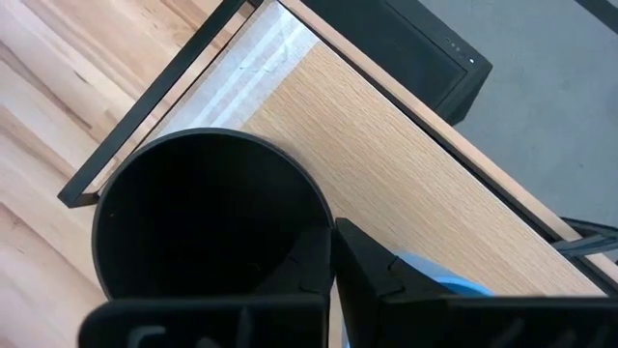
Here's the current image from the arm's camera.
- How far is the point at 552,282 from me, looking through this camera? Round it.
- Approximately 9 inches.
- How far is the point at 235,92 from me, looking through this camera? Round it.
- Approximately 9 inches.
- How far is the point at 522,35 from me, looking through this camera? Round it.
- Approximately 45 inches.
